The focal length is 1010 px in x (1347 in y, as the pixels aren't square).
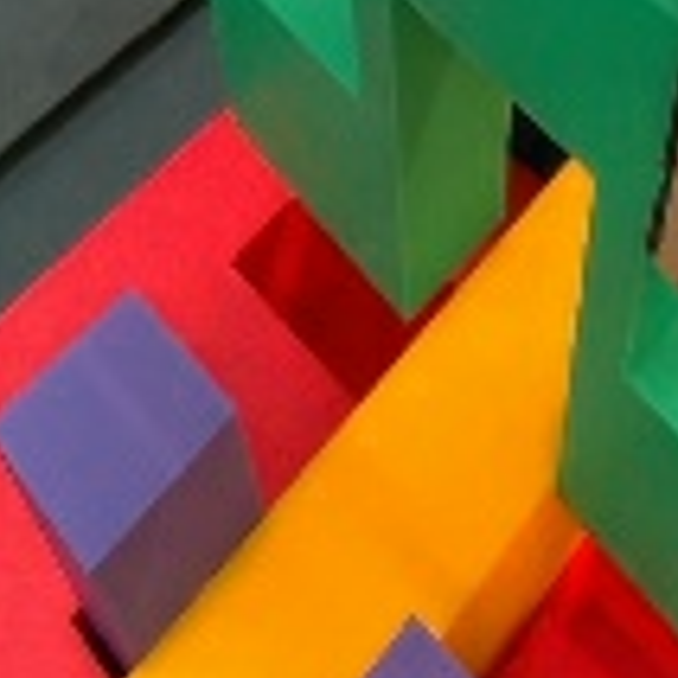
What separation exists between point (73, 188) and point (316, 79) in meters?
0.18

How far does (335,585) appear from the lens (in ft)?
0.61

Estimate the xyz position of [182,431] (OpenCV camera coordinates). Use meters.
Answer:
(-0.025, 0.011, 0.170)

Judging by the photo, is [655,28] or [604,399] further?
[604,399]

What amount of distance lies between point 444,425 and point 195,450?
0.172ft

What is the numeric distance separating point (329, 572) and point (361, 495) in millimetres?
13

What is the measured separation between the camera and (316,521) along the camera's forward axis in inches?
7.52

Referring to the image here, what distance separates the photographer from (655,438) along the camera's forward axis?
15.7cm

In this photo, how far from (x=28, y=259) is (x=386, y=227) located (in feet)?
0.58

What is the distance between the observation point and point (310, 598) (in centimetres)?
18.5

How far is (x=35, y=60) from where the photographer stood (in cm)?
35.4

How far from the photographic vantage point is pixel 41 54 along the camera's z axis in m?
0.35

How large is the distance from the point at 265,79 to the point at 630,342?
0.324ft

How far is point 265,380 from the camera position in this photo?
0.24 m

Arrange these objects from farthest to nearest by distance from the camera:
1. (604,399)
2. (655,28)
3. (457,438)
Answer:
(457,438) > (604,399) > (655,28)

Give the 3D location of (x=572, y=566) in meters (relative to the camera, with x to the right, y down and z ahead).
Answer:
(0.058, 0.042, 0.247)

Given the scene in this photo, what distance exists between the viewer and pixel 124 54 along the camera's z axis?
14.90 inches

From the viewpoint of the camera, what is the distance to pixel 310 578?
18.6 cm

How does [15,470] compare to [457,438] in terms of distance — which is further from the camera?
[457,438]

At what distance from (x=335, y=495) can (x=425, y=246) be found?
0.04 m

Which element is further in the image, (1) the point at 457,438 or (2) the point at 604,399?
(1) the point at 457,438

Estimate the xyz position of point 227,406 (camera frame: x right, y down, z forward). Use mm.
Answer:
(-18, 8, 171)

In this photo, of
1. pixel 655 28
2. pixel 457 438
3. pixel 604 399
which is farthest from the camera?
pixel 457 438
